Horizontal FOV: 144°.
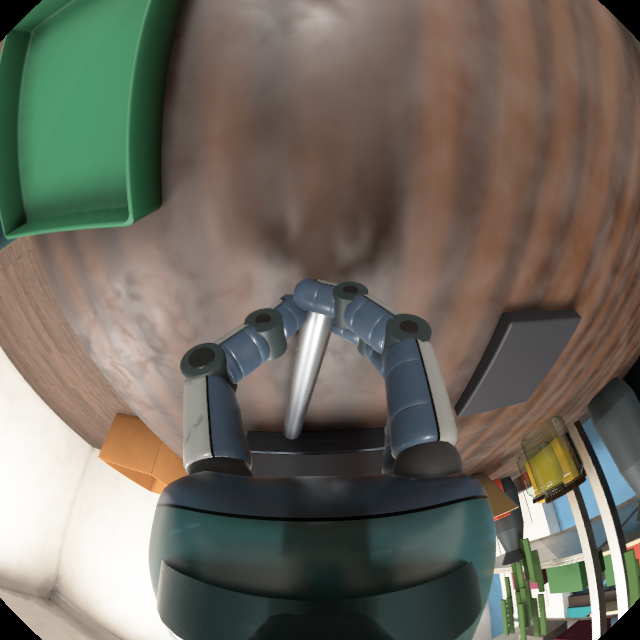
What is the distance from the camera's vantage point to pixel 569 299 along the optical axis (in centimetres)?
14.3

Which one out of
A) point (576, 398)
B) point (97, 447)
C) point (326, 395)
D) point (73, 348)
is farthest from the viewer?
point (97, 447)

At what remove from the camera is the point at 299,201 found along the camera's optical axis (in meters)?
0.109

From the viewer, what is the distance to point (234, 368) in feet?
0.274

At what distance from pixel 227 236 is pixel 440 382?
4.47 inches

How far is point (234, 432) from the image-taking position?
2.42 inches

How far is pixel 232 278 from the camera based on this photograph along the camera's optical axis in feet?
0.437

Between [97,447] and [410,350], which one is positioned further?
[97,447]

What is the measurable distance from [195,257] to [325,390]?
0.441ft

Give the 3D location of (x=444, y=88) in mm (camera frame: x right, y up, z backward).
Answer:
(56, 105, -72)

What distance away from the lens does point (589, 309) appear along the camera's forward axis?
5.88 inches

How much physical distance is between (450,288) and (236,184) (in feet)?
0.427

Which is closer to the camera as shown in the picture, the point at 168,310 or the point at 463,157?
the point at 463,157

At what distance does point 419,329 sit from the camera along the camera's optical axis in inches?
2.93

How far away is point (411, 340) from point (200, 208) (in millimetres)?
111

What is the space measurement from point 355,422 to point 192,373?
0.190 m

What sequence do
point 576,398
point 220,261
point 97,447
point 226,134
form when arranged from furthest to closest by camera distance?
1. point 97,447
2. point 576,398
3. point 220,261
4. point 226,134

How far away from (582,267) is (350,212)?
19.7 cm

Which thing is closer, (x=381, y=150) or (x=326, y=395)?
(x=381, y=150)

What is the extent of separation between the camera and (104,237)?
110 mm

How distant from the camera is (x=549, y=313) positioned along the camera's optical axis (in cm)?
14.4

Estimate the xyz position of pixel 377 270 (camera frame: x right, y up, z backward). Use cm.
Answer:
(3.1, 2.6, -13.2)

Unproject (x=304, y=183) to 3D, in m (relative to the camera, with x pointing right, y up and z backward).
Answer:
(-0.007, 0.062, -0.104)
